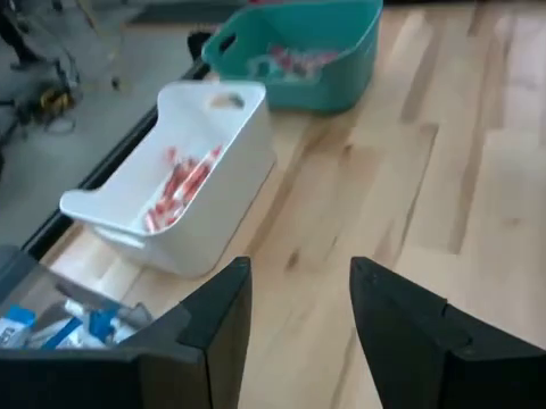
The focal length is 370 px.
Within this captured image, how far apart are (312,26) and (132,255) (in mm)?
379

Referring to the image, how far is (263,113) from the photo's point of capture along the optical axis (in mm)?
362

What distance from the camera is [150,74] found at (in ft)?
8.827

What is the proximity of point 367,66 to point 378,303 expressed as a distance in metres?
0.400

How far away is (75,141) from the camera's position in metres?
2.335

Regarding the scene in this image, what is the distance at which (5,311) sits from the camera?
316 millimetres

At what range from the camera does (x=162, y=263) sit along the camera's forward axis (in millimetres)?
322

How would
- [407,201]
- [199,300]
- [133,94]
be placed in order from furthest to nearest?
[133,94] > [407,201] > [199,300]

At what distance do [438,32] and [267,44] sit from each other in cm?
23.7

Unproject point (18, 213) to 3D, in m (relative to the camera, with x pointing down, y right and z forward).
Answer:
(0.047, -1.401, 1.991)

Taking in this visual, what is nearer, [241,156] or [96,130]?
[241,156]

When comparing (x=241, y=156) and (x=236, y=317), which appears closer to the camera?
(x=236, y=317)

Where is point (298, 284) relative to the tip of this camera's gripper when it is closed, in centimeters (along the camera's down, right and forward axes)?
(4.7, 1.3, 19.8)

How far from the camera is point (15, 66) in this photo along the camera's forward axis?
3212 millimetres

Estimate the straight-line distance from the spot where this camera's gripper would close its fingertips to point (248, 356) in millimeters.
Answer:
195

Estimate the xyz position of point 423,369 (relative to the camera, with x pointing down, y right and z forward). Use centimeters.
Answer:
(3.0, 2.7, 6.5)

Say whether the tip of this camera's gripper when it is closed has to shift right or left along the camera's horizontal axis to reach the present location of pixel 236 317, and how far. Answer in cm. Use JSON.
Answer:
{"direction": "left", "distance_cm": 1.7}

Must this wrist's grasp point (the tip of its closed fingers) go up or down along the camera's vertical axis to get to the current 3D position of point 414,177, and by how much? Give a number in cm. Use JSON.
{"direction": "up", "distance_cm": 4.5}

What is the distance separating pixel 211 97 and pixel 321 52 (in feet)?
0.627

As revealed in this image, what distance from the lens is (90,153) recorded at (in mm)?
2202

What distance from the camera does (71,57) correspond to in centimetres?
317.7

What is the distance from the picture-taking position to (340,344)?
0.876 feet

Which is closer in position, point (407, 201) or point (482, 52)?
point (407, 201)

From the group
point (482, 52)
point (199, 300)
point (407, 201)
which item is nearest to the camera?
point (199, 300)

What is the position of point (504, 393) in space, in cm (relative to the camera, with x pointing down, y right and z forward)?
(2.4, 2.9, 4.6)

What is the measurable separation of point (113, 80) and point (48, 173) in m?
0.967

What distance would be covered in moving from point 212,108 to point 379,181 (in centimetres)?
20.1
